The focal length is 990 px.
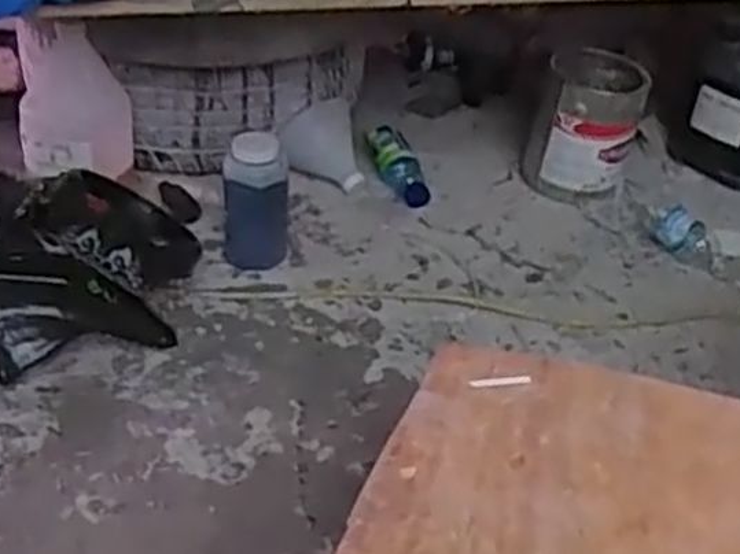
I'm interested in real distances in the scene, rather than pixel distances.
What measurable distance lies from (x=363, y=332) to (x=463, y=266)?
0.221 meters

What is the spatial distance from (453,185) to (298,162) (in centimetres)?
26.6

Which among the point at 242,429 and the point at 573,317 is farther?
the point at 573,317

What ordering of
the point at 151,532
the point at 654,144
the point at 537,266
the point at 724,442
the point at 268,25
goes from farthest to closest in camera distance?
the point at 654,144, the point at 537,266, the point at 268,25, the point at 151,532, the point at 724,442

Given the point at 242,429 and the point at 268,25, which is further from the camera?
the point at 268,25

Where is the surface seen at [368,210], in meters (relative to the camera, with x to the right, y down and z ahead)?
(-0.002, -0.109, 1.614)

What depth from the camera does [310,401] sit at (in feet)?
4.058

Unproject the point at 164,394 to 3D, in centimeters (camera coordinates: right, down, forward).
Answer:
(-25.7, 14.6, 122.3)

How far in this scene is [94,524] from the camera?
3.419 feet

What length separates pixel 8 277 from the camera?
1.203 m

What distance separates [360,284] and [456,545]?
707 millimetres

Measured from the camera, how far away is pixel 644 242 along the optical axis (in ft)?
5.233

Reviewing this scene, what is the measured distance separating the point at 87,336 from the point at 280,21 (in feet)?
1.584

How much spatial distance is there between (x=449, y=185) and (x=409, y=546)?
39.02 inches

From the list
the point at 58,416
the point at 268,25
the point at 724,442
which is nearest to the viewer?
the point at 724,442

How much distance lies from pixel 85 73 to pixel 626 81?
878 mm

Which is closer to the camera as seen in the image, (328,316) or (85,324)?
(85,324)

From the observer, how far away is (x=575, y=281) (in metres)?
1.495

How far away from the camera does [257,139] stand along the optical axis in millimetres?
1381

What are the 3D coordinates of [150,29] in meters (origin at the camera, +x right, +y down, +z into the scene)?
(-0.287, -0.324, 1.281)

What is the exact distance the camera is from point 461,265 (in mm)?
1503

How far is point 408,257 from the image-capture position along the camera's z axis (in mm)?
1504

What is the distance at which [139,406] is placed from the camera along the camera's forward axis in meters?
1.193
